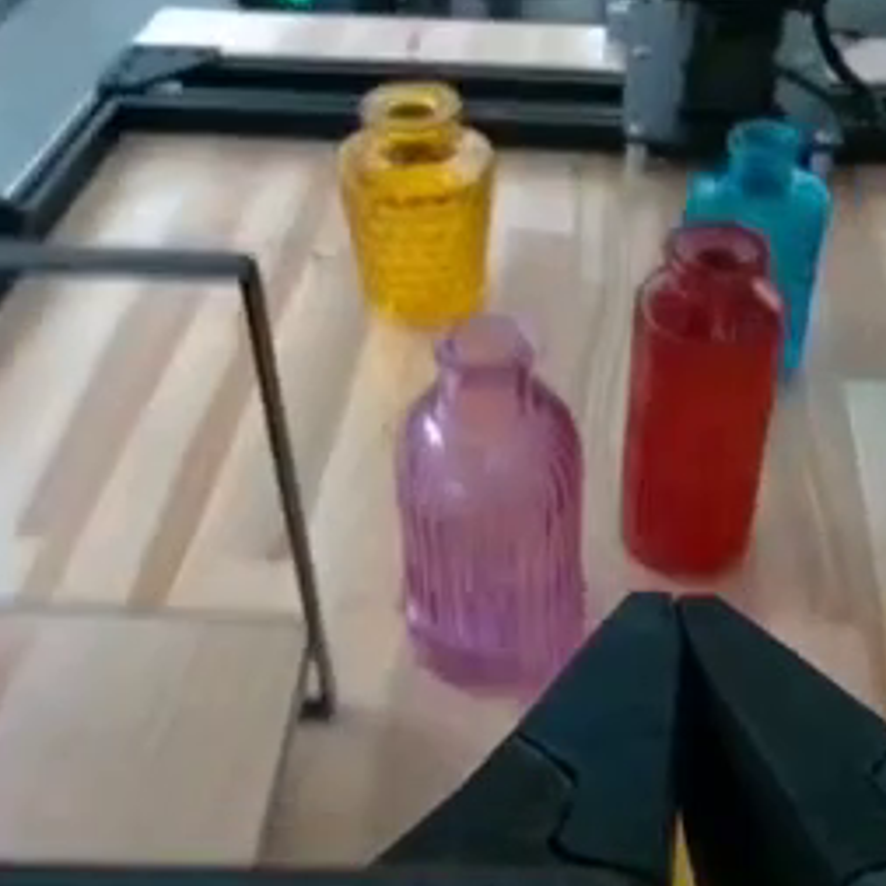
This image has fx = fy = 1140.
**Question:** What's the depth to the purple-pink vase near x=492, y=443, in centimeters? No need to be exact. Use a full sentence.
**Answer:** The purple-pink vase near x=492, y=443 appears at a camera distance of 34cm.

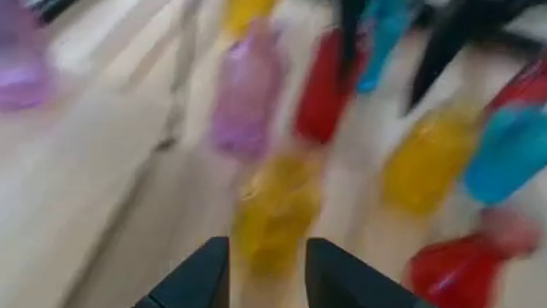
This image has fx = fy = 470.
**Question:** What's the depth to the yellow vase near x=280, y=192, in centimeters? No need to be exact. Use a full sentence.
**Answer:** The yellow vase near x=280, y=192 appears at a camera distance of 32cm.

